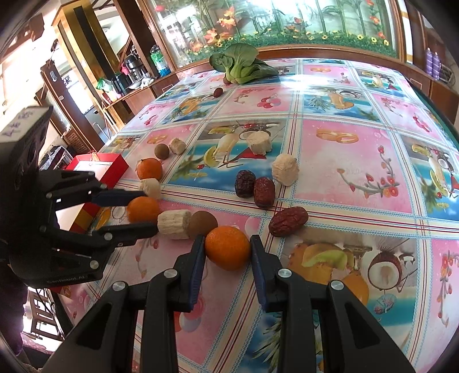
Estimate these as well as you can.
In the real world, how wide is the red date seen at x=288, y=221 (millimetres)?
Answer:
approximately 19 millimetres
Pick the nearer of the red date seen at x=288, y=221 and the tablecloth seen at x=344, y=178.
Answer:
the red date
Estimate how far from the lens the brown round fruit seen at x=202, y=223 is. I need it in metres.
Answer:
approximately 0.131 metres
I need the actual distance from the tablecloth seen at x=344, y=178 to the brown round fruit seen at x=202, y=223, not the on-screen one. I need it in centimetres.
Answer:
approximately 13.2 centimetres
